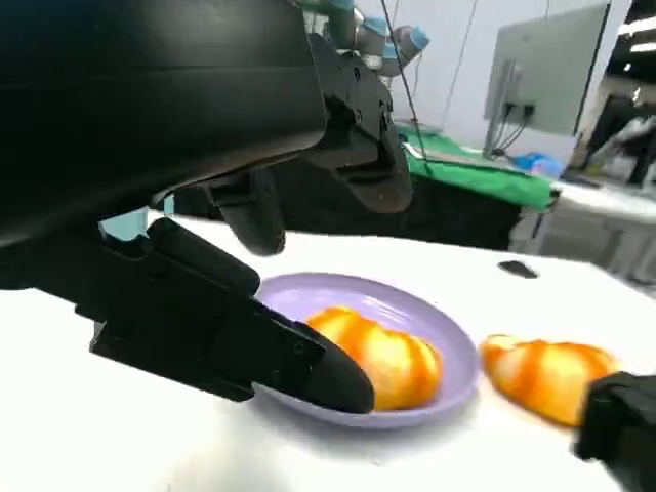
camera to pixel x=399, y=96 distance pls Estimated at 202.9 cm.
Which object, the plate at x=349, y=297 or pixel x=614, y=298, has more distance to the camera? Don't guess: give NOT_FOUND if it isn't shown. It would be pixel x=614, y=298.
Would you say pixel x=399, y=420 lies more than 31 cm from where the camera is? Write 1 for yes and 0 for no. 0
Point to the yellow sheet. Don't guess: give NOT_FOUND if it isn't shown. NOT_FOUND
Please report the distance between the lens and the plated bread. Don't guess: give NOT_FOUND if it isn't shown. About 25.5 cm.
